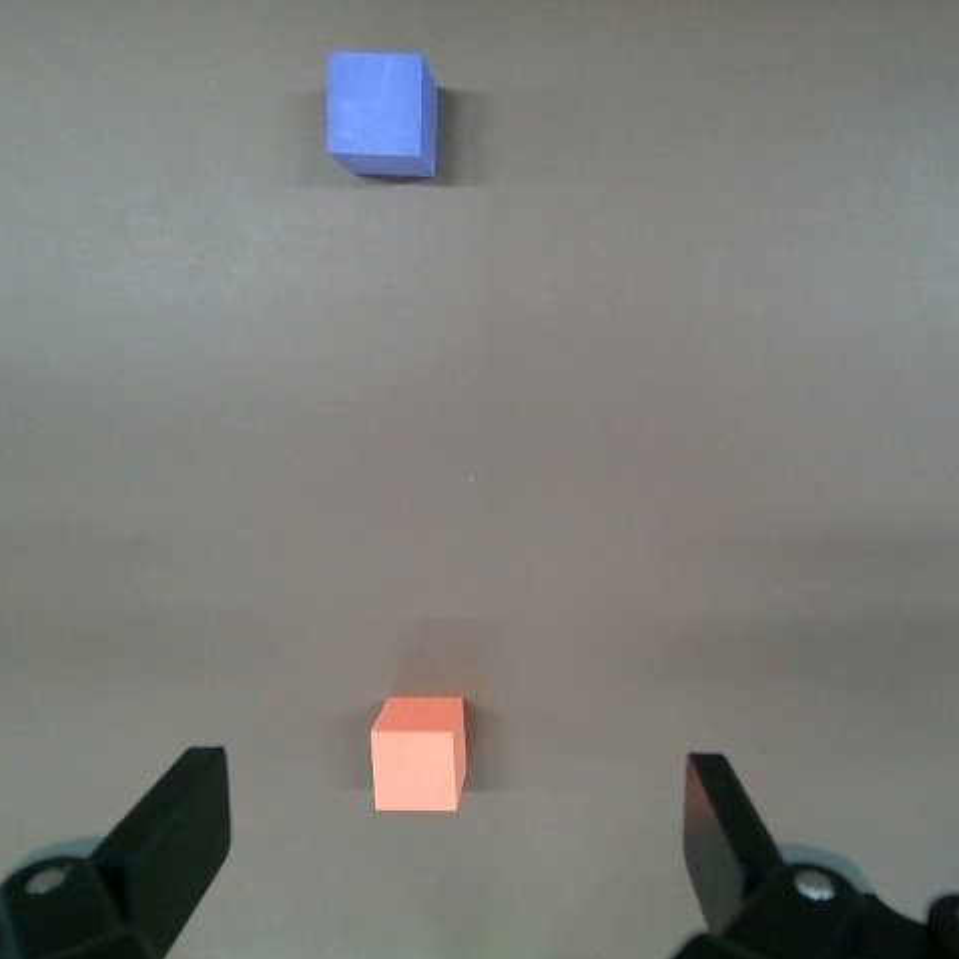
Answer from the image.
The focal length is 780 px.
Looking at the image, the orange block at [418, 733] is positioned relative to the blue block at [382, 95] in this vertical direction: down.
The sideways direction that takes the gripper away from the blue block at [382, 95] is right.
Direction to move the gripper sideways, away from the orange block at [418, 733]: right.
